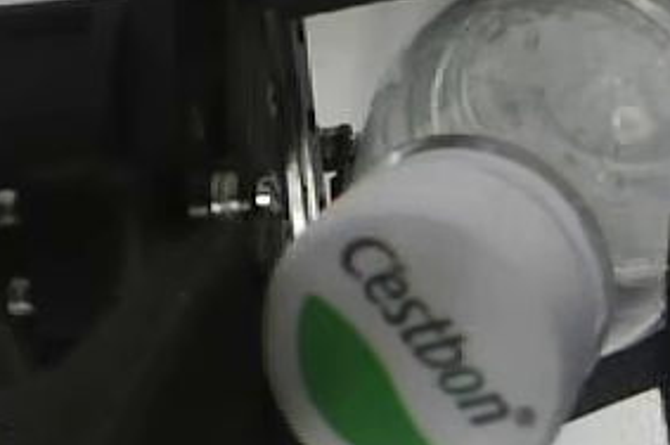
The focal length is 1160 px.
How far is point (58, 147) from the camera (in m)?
0.154
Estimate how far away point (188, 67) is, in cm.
16.2
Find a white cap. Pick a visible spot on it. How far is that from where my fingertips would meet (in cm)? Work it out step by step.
Where the fingertips would meet: pixel (462, 307), depth: about 12.1 cm
White cap: pixel (434, 320), depth: about 10.6 cm
Forward = object depth - fingertip depth = 10.6 - 12.1 = -1.5 cm
Right of the fingertips: about -0.2 cm
Down from the fingertips: about -0.2 cm
Distance = sqrt(forward^2 + right^2 + down^2) = sqrt((-1.5)^2 + (-0.2)^2 + (-0.2)^2) = 1.5 cm
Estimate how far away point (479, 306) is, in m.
0.105
